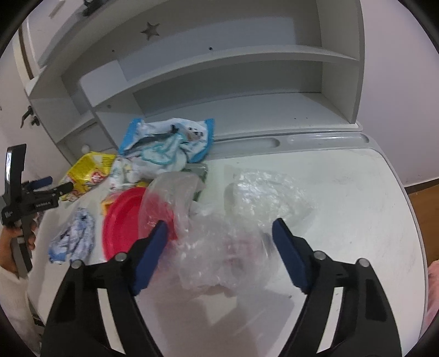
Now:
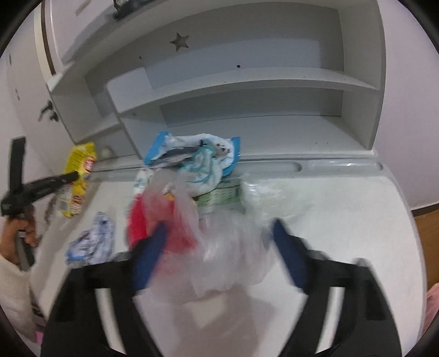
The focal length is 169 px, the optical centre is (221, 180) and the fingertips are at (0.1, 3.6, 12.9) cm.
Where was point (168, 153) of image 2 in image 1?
[141, 141]
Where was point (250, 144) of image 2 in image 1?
[225, 126]
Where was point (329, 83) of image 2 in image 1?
[306, 55]
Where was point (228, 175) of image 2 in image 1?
[203, 157]
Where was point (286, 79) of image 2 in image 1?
[258, 52]
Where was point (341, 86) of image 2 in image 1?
[320, 58]
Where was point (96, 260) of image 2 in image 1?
[78, 256]
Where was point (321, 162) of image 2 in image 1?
[301, 137]
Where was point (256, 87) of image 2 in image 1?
[227, 63]
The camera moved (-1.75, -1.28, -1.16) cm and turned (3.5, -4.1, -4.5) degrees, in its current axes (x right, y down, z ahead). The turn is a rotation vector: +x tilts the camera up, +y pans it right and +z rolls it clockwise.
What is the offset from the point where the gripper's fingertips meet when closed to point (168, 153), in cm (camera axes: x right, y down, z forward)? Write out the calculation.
Match in image 1: (141, 141)
Lens distortion: too large to triangulate
Depth by eye ~ 25.2 cm
Right of the camera ~ -8.1 cm
Down from the camera ~ -4.2 cm
From the fingertips = (right, down, depth) - fingertips = (-8.1, -4.2, 25.2) - (0.1, 3.6, 12.9) = (-8.2, -7.8, 12.3) cm
Would closing now pinch that exact spot? no
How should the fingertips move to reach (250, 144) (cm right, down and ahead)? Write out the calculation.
Match in image 1: (225, 126)
Lens distortion: small
With the camera's turn undone = (225, 126) rotated by (-3.5, 4.1, 4.5) degrees = (241, 138)
Disparity in x = 241 - 250 = -9 px, too small to triangulate
Depth by eye ~ 30.5 cm
Right of the camera ~ 5.4 cm
Down from the camera ~ -6.6 cm
From the fingertips = (right, down, depth) - fingertips = (5.4, -6.6, 30.5) - (0.1, 3.6, 12.9) = (5.3, -10.2, 17.6) cm
Would closing now pinch that exact spot? no
